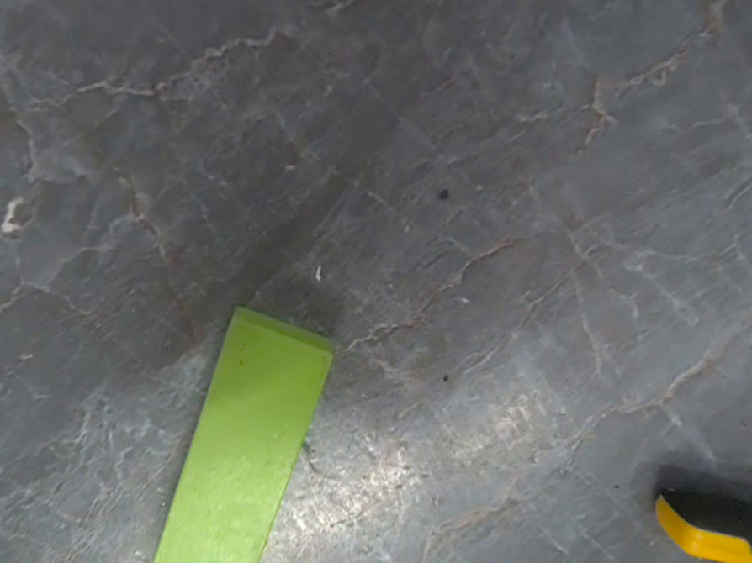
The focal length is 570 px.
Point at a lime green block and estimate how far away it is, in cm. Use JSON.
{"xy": [276, 360], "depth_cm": 12.9}
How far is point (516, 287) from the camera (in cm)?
14.1
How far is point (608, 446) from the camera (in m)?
0.150
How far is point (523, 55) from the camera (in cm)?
13.1
